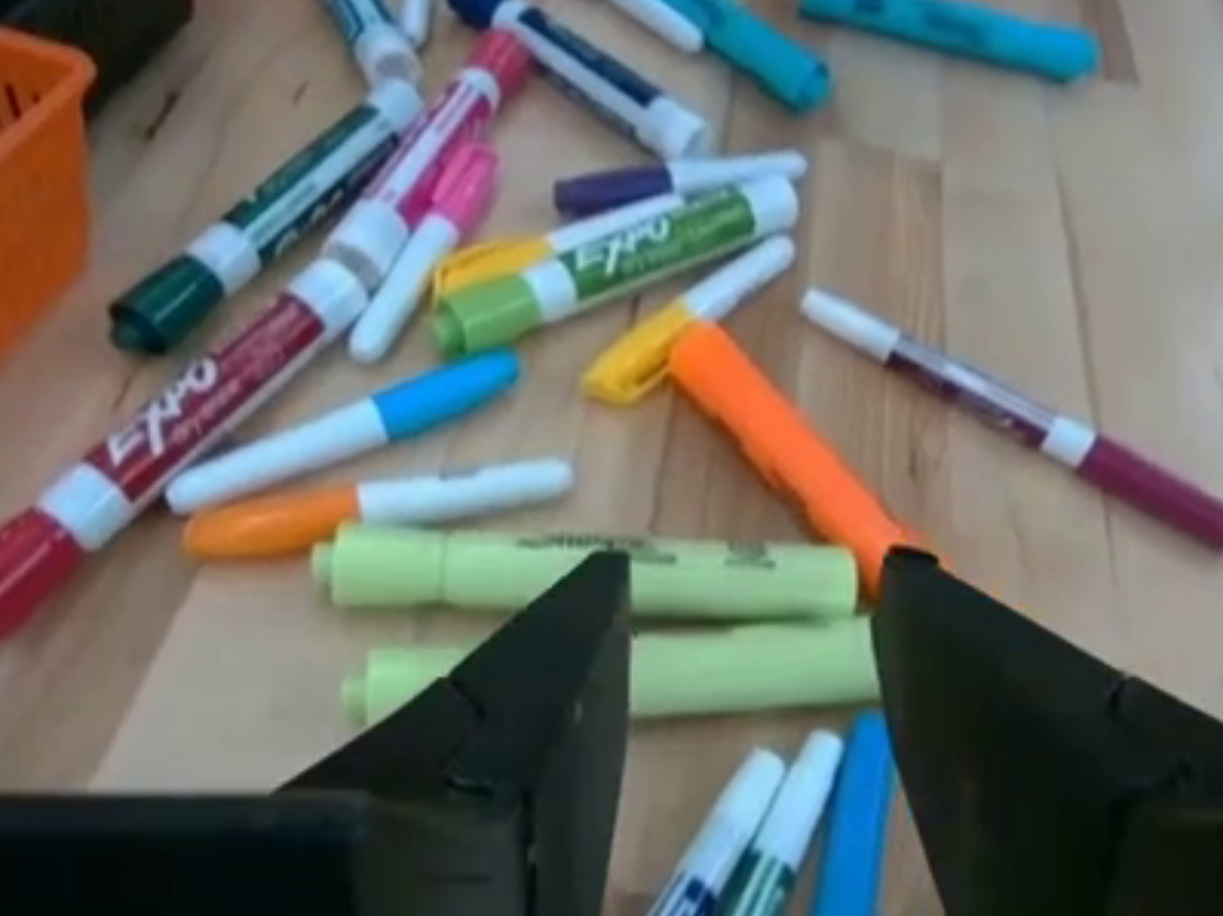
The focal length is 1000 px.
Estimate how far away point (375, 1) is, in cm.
33.7
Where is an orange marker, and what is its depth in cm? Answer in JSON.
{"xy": [271, 525], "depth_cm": 22.1}
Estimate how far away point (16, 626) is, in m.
0.208
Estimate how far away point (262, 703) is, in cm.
20.6
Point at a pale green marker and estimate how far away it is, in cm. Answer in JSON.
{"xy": [495, 310], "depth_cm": 26.2}
